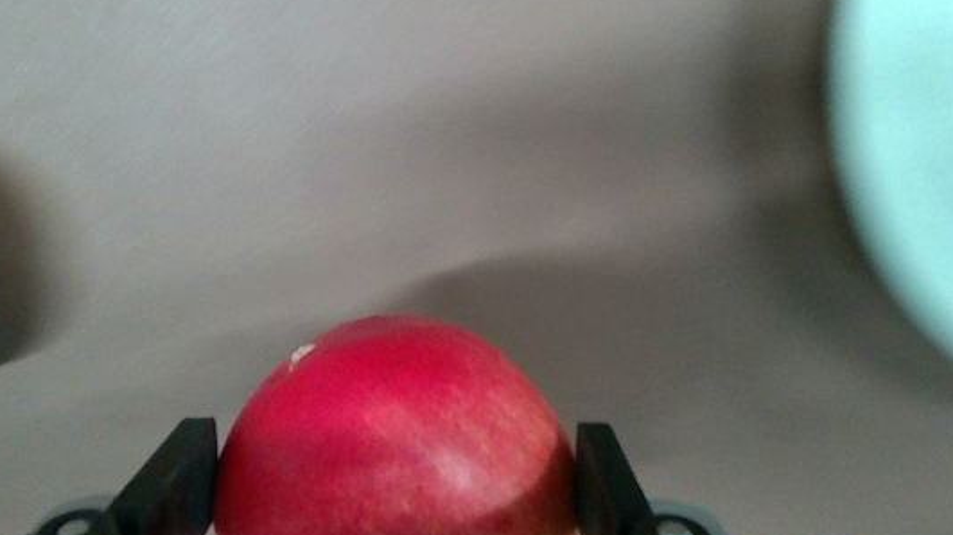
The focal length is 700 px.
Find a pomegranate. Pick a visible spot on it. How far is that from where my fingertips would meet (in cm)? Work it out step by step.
Where the fingertips would meet: pixel (402, 444), depth ≈ 16.4 cm
Pomegranate: pixel (397, 465), depth ≈ 13.1 cm
Forward = object depth - fingertip depth = 13.1 - 16.4 = -3.3 cm
Right of the fingertips ≈ 0.1 cm
Down from the fingertips ≈ -0.8 cm
Distance = sqrt(forward^2 + right^2 + down^2) = sqrt((-3.3)^2 + 0.1^2 + (-0.8)^2) = 3.4 cm
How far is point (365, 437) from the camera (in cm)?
13.3
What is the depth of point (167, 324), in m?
0.230
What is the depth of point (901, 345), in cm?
22.5
